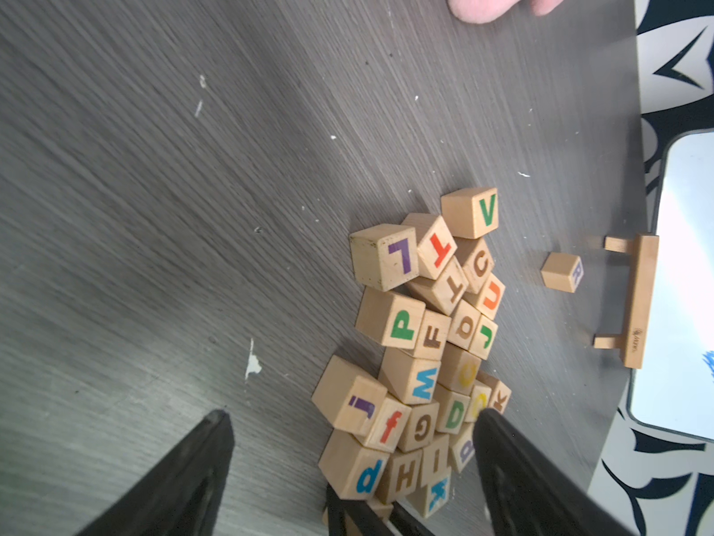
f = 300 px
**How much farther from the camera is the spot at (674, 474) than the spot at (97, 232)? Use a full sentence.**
The range offset of the spot at (674, 474) beyond the spot at (97, 232) is 522 mm.

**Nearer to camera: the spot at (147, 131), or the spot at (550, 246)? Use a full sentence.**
In this photo, of the spot at (147, 131) and the spot at (550, 246), the one closer to the camera is the spot at (147, 131).

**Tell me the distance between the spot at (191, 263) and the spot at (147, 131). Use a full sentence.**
Between the spot at (191, 263) and the spot at (147, 131), the distance is 54 mm.

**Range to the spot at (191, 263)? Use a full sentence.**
The spot at (191, 263) lies at roughly 136 mm from the camera.

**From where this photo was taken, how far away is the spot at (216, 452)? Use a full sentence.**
The distance from the camera to the spot at (216, 452) is 87 mm.

